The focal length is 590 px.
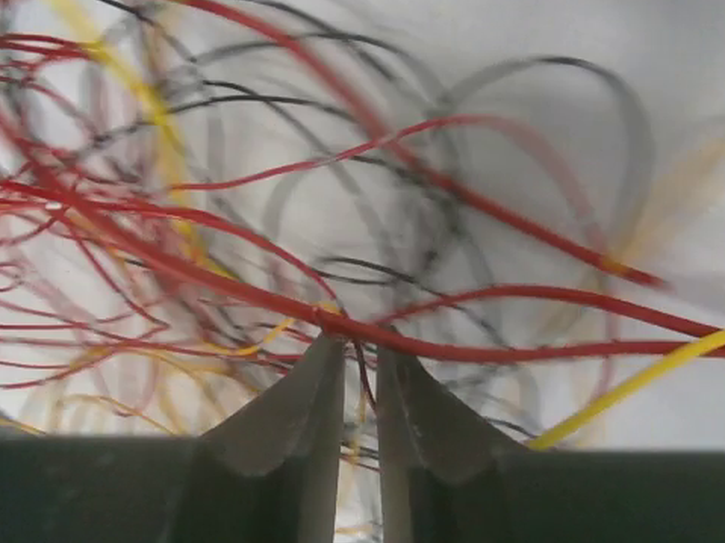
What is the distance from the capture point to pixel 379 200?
175mm

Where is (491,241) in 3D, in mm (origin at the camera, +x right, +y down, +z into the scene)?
(36, -9, 165)

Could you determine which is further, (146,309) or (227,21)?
(146,309)

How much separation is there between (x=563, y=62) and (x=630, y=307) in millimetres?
65

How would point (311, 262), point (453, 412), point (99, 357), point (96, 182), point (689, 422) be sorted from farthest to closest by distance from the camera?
point (99, 357) → point (96, 182) → point (311, 262) → point (689, 422) → point (453, 412)

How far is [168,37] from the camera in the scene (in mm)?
183

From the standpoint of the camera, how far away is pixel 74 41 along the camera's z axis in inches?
7.69

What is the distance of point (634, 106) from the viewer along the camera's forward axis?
5.56 inches

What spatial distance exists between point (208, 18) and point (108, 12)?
37 millimetres

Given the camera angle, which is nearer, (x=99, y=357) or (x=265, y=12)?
(x=265, y=12)

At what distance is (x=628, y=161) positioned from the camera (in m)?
0.145

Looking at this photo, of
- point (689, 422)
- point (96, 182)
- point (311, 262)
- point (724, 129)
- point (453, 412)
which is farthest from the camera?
point (96, 182)

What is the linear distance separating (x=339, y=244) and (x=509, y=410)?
0.072 meters

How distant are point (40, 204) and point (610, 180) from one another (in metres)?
0.202

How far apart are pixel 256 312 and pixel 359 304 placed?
4.0 centimetres

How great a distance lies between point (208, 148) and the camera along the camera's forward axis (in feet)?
0.628

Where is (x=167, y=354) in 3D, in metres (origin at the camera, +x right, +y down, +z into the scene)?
(-0.076, 0.032, 0.231)

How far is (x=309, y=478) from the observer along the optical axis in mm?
71

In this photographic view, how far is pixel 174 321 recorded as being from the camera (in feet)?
0.730

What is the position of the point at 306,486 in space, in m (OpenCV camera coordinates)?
(-0.007, 0.025, 0.069)

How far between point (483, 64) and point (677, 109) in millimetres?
47

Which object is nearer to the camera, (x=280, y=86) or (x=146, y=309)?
(x=280, y=86)

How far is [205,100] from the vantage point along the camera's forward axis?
0.186 m
